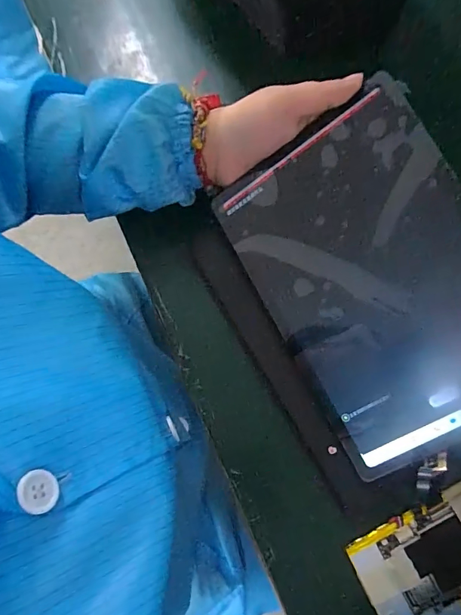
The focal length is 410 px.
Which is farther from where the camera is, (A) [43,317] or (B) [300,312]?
(B) [300,312]

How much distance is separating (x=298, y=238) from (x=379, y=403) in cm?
13.2

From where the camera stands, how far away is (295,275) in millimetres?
302

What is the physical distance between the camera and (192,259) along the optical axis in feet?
1.13

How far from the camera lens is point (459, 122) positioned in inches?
16.34

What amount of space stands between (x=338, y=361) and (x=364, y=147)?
149 mm

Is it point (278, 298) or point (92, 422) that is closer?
point (92, 422)

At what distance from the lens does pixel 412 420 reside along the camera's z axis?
0.26 metres

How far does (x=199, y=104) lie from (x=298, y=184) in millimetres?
89

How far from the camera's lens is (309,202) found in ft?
0.99

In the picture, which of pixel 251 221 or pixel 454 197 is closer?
pixel 454 197

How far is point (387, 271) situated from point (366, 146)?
0.09 metres

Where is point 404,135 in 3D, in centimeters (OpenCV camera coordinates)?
(11.8, -11.3, 28.0)

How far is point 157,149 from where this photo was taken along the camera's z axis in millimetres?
312

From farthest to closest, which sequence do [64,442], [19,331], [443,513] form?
[443,513] > [19,331] > [64,442]

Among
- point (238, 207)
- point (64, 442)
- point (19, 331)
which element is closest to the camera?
point (64, 442)

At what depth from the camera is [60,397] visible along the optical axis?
216 mm

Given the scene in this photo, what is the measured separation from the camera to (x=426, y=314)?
0.26 m

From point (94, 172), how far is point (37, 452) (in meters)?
0.20

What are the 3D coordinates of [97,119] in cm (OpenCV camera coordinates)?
(-9.2, -13.1, 31.7)

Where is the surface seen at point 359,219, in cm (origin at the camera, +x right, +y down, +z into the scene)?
(9.1, -6.0, 28.7)

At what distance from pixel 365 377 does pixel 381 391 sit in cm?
1.5

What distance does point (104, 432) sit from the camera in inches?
8.68
